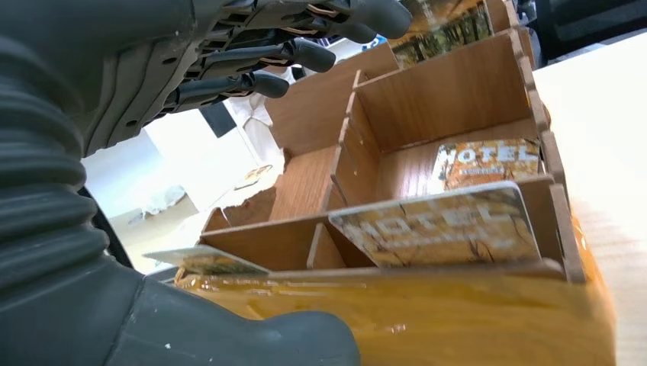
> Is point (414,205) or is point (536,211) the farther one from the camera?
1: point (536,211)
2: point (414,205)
1
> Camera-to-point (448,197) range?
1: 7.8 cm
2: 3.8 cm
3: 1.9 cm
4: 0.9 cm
1
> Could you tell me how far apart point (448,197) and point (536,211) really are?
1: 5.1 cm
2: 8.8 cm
1
